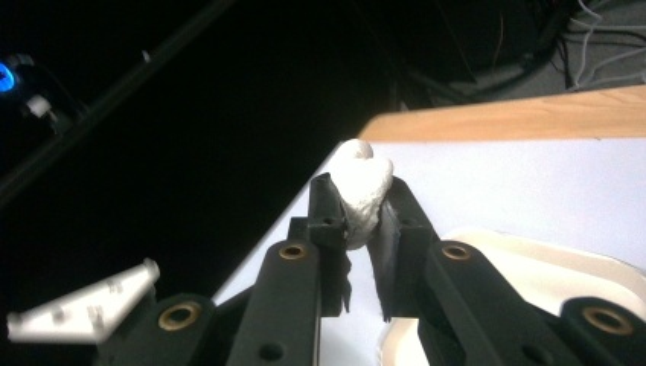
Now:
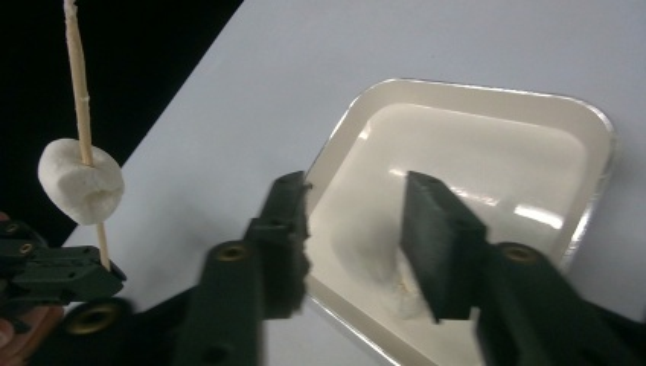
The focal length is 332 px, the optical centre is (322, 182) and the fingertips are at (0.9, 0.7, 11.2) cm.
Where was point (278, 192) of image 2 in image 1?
[423, 327]
